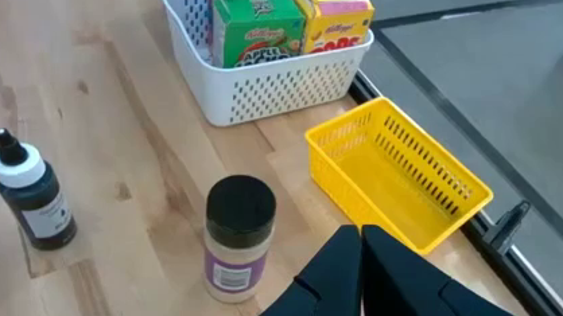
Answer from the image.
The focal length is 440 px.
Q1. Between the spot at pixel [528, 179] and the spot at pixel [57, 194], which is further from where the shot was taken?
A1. the spot at pixel [528, 179]

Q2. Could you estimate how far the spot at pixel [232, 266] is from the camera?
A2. 30.7 cm

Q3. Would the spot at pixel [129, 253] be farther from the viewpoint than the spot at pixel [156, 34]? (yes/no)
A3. no

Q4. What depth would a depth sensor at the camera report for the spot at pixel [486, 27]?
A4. 236.0 cm

